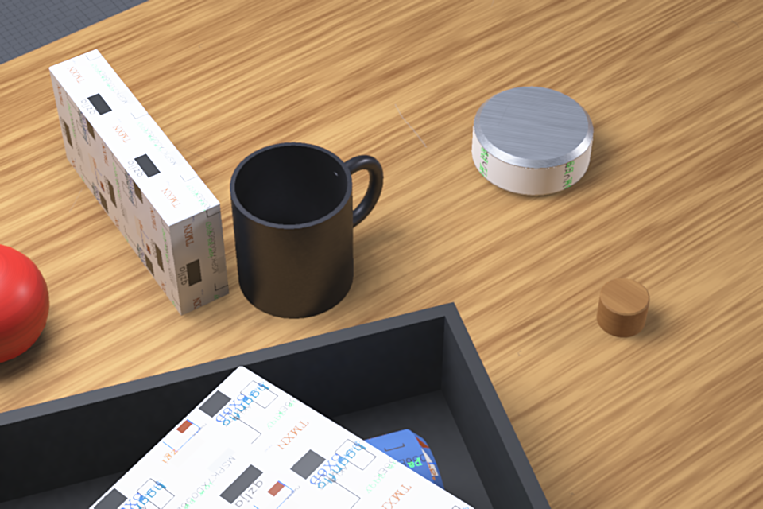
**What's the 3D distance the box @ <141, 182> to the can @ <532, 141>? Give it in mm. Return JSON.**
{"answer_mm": 280}

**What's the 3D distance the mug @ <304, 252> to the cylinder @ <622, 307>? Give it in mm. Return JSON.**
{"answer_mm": 208}

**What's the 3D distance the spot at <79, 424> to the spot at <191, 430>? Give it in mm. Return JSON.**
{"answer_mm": 85}

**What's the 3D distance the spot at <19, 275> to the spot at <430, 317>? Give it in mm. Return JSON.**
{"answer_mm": 257}

